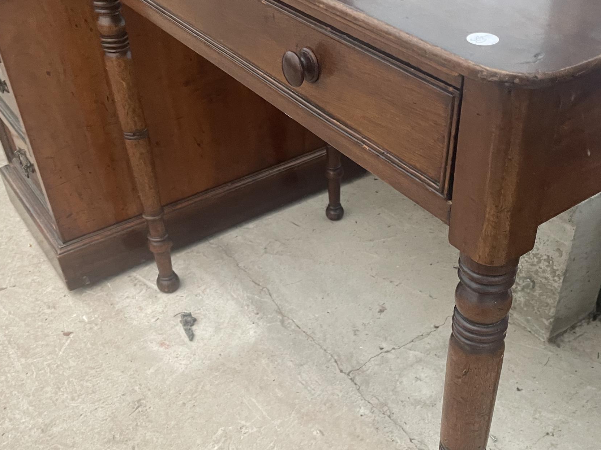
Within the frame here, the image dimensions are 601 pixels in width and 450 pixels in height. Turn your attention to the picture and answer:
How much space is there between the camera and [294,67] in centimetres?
72

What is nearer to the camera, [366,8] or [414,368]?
[366,8]

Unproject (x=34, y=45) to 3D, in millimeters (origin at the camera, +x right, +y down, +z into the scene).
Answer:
(-544, -367, 1384)

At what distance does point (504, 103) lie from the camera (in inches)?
20.0

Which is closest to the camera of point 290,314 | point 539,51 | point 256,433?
point 539,51

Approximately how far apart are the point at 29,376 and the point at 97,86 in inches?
25.5

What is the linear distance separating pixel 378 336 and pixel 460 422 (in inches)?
28.5

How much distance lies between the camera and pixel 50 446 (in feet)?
4.20

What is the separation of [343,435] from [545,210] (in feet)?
2.61

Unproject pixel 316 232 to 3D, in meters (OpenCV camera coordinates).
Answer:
(0.05, 0.02, 1.81)

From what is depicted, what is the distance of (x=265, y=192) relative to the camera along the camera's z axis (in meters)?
1.86

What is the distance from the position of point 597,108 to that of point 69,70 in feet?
3.88

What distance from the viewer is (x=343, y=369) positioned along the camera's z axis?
139 centimetres

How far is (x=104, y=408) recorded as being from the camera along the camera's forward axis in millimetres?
1349

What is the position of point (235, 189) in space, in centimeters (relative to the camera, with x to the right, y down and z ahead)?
(-17, -10, 180)

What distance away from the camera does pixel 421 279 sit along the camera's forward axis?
5.29 ft

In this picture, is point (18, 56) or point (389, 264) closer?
point (18, 56)

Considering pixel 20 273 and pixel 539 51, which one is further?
pixel 20 273

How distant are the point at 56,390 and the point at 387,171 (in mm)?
1018

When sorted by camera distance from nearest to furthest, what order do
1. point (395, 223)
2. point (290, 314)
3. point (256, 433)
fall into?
point (256, 433), point (290, 314), point (395, 223)

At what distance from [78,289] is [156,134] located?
1.44 ft

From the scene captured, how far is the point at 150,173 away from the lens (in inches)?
59.0

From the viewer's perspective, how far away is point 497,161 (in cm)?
54
